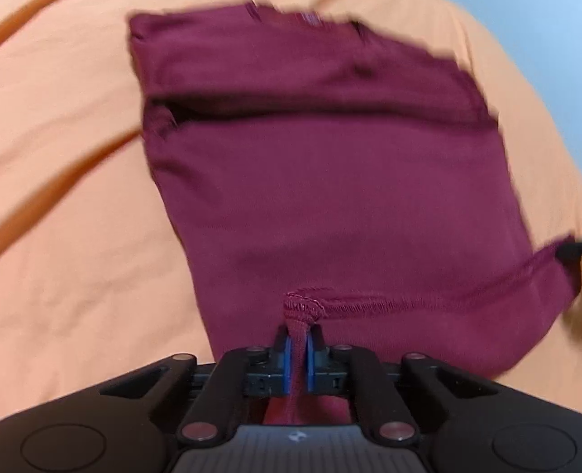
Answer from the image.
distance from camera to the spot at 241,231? 20.8 centimetres
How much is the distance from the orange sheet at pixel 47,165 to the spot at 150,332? 13.2 centimetres
